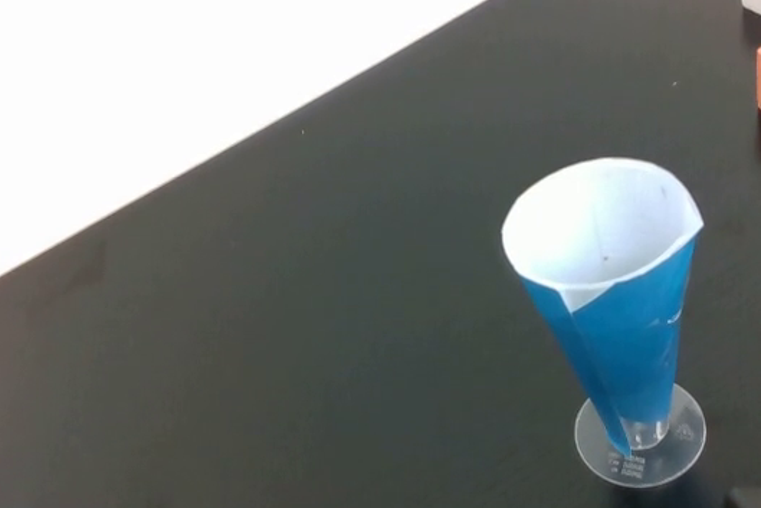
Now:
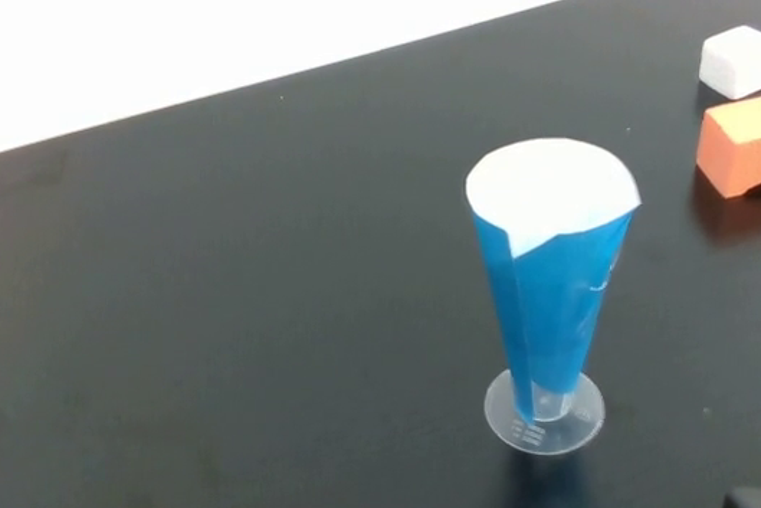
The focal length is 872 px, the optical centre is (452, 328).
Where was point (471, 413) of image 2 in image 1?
[562, 453]
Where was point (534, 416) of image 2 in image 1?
[630, 446]
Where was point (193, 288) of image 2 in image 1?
[252, 364]
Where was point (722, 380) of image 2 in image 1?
out of view
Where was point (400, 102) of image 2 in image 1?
[424, 109]
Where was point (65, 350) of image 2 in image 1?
[140, 458]
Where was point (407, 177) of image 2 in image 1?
[446, 193]
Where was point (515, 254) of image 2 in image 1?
[572, 309]
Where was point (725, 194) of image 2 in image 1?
out of view
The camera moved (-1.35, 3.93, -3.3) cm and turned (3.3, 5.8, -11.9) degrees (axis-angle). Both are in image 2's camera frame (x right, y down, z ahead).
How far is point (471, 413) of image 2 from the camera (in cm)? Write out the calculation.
Same point in image 1: (562, 453)
Lens distortion: small
With the camera's turn undone = (562, 453) rotated by (-3.3, -5.8, 11.9) degrees = (441, 515)
Parallax in y = 515 - 413 = 102 px
Pixels from centre = 515 - 328 = 187 px
Depth = (focal length * move down - pixels from centre * move ahead) / parallax = (872 * 3.93 - 187 * (-3.3)) / 102 = (3426.96 - (-617.1)) / 102 = 4044.06 / 102 = 39.6 cm
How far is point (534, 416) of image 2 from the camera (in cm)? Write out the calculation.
Same point in image 1: (630, 446)
Lens distortion: small
With the camera's turn undone = (630, 446) rotated by (-3.3, -5.8, 11.9) degrees = (509, 520)
Parallax in y = 520 - 416 = 104 px
Pixels from centre = 520 - 328 = 192 px
Depth = (focal length * move down - pixels from centre * move ahead) / parallax = (872 * 3.93 - 192 * (-3.3)) / 104 = (3426.96 - (-633.6)) / 104 = 4060.56 / 104 = 39.0 cm
